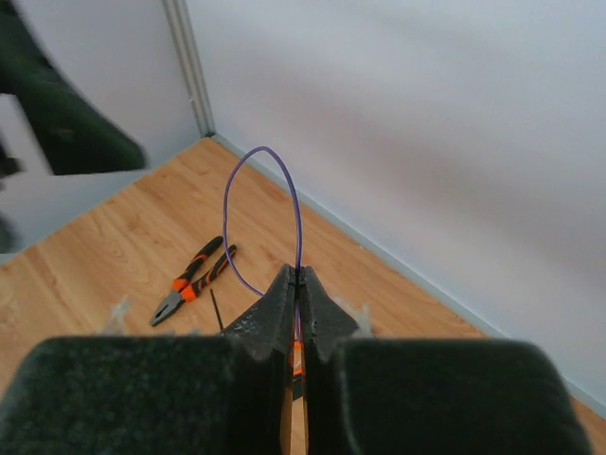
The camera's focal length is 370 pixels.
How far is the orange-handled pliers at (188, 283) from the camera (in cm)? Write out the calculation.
True span ~ 4.9 cm
Edge pixels: (180, 275), (199, 294)
Apparent span = sqrt((199 - 180)**2 + (294 - 275)**2) = 27 px
Depth = focal length * true span / apparent span = 370 * 4.9 / 27 = 67.1 cm
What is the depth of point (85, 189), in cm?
78.9
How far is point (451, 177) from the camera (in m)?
0.492
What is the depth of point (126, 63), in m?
0.715
